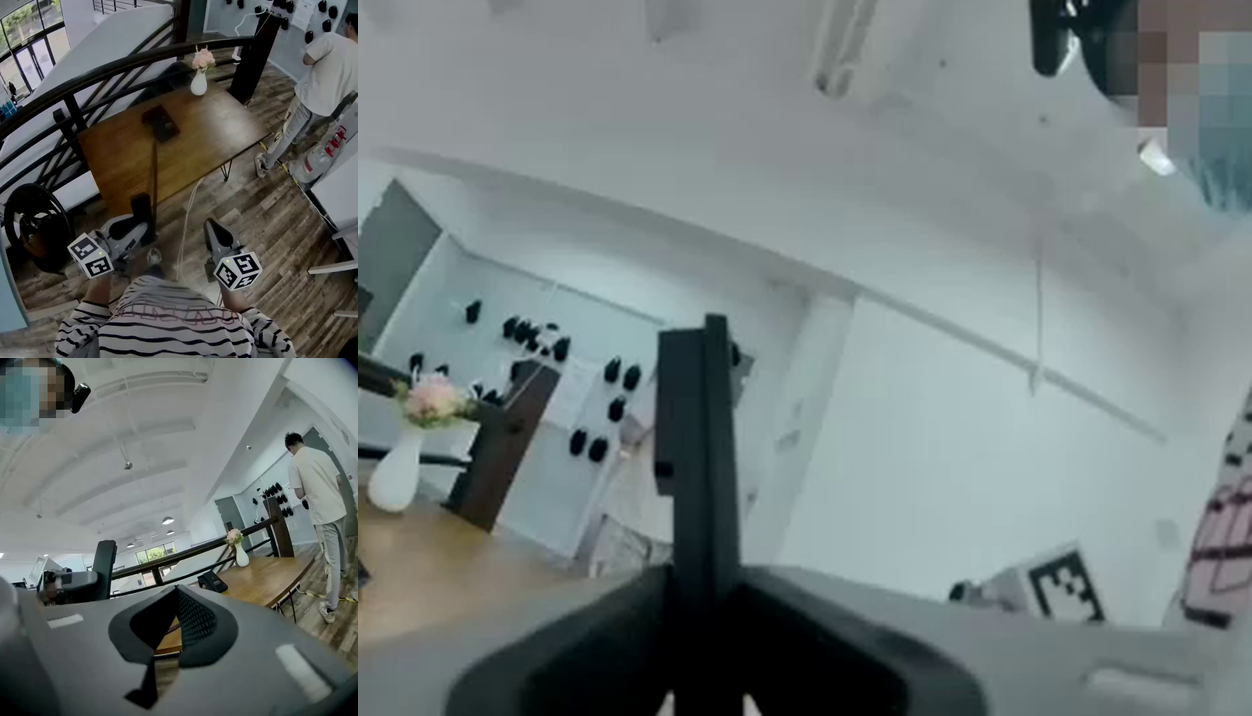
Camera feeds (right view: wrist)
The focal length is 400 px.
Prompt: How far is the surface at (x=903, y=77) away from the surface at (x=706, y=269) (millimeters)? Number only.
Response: 2760

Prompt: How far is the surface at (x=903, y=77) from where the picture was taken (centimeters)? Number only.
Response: 275.3

